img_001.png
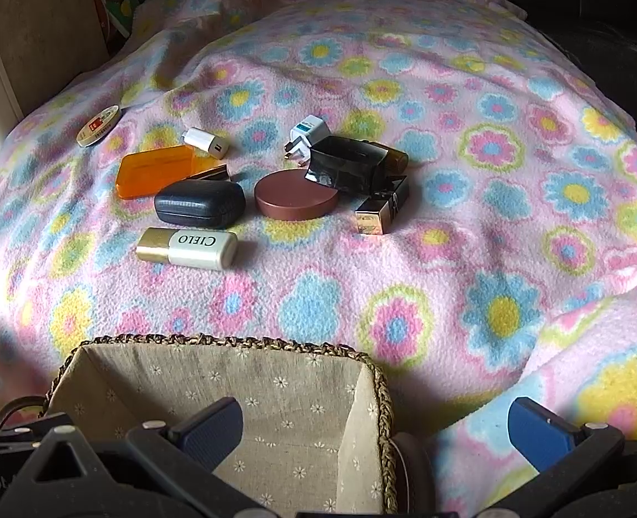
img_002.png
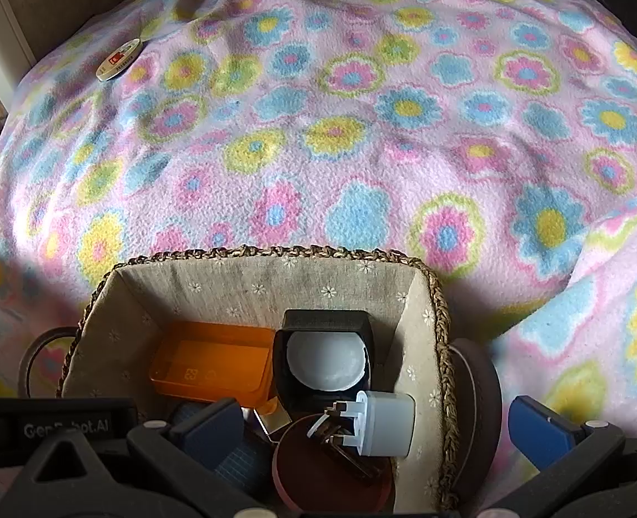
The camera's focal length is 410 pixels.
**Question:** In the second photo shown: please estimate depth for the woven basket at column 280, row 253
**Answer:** 10 inches.

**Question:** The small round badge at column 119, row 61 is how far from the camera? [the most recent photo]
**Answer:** Depth: 18 inches.

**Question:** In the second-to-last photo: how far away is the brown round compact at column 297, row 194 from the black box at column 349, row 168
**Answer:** It comes to 2 inches.

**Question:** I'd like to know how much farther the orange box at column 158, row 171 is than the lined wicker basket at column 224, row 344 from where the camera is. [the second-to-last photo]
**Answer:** Approximately 6 inches.

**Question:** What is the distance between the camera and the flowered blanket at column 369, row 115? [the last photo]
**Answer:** It's about 14 inches away.

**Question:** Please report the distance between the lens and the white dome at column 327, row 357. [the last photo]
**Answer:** I'd say 11 inches.

